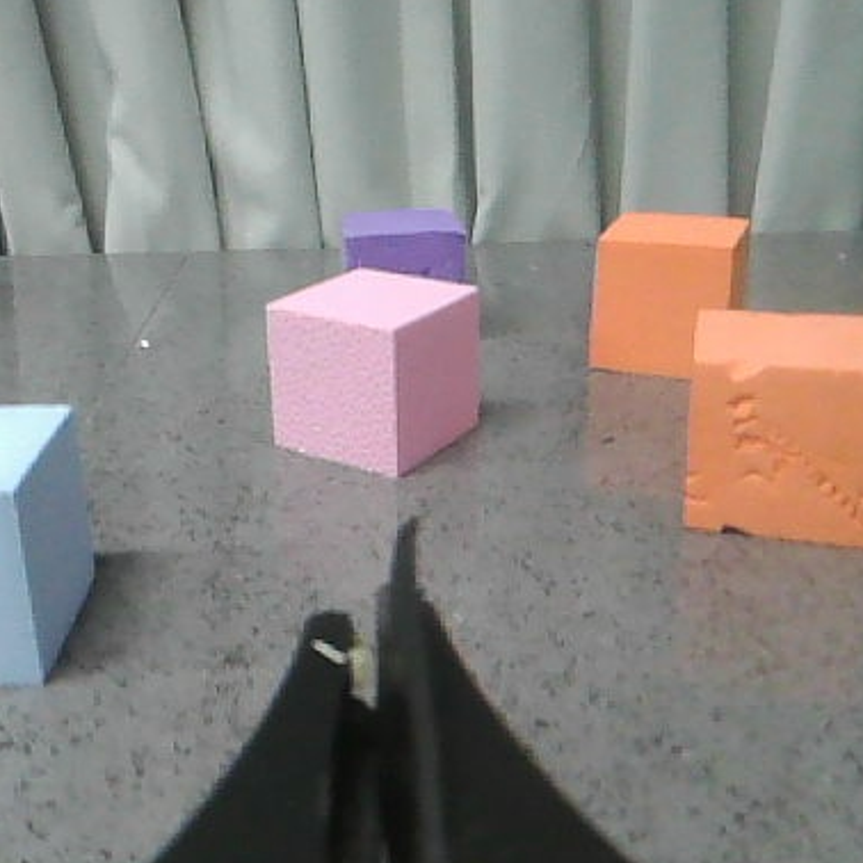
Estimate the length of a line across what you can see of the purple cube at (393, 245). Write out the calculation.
Actual size ≈ 5.8 cm
Edge pixels: (345, 245), (464, 245)
Size in pixels = 464 - 345 = 119 px
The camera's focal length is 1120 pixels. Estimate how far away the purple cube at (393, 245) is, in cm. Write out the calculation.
Distance from the camera = focal length * actual size / size in pixels = 1120 * 5.8 / 119 = 54.6 cm
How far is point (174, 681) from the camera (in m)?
0.310
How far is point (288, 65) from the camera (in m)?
0.732
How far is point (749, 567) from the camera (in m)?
0.356
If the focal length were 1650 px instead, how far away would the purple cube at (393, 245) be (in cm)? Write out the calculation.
Distance from the camera = focal length * actual size / size in pixels = 1650 * 5.8 / 119 = 80.4 cm
